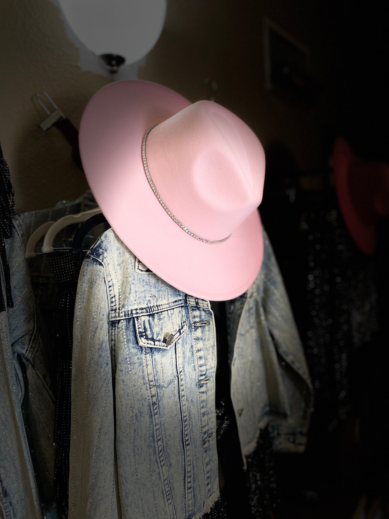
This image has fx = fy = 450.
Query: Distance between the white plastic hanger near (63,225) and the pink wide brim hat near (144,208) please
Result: 14.2 cm
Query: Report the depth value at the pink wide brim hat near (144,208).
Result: 71.6 cm
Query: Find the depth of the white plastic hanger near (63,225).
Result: 74.6 cm
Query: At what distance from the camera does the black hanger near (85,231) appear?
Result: 71.2 cm
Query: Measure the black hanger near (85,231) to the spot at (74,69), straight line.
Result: 42.8 cm
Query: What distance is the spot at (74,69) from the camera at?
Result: 94.2 cm
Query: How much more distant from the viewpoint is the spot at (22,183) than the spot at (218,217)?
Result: 14.5 cm
